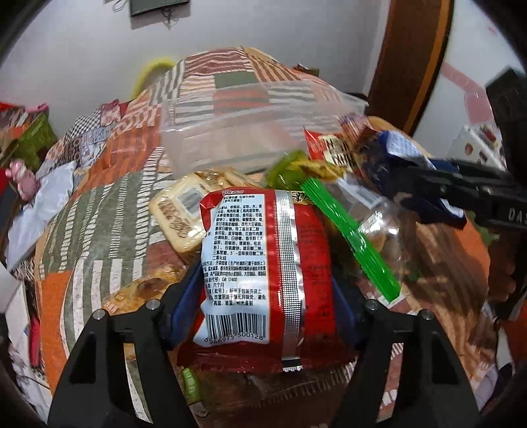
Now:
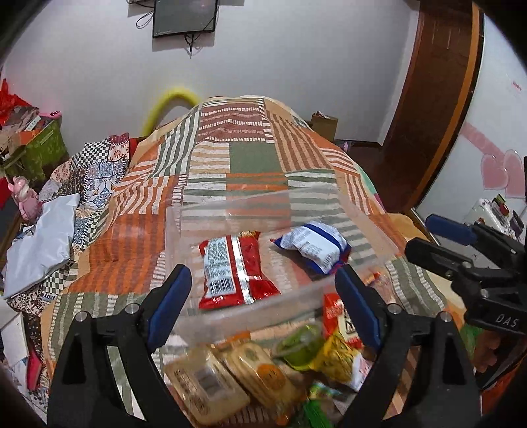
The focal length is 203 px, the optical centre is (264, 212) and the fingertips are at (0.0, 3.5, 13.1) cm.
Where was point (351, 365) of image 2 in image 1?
[341, 174]
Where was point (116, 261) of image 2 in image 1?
[115, 164]
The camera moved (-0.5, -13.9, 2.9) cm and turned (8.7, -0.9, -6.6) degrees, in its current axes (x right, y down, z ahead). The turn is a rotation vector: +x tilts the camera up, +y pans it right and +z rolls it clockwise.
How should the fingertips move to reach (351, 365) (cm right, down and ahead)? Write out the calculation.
Match in image 1: (341, 174)
Lens distortion: too large to triangulate
Depth by eye ≈ 13.4 cm
Right of the camera ≈ 8.0 cm
Down from the camera ≈ 14.0 cm
From the fingertips = (right, down, depth) - fingertips = (8.0, 14.0, 13.4) - (0.0, 3.5, 13.1) = (8.0, 10.5, 0.3) cm
Between the fingers? no
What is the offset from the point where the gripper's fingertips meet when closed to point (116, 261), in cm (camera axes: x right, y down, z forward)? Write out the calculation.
Match in image 1: (115, 164)
Lens distortion: too large to triangulate
Depth by eye ≈ 24.3 cm
Right of the camera ≈ -22.6 cm
Down from the camera ≈ 7.5 cm
From the fingertips = (right, down, depth) - fingertips = (-22.6, 7.5, 24.3) - (0.0, 3.5, 13.1) = (-22.6, 4.0, 11.2) cm
Between the fingers? no
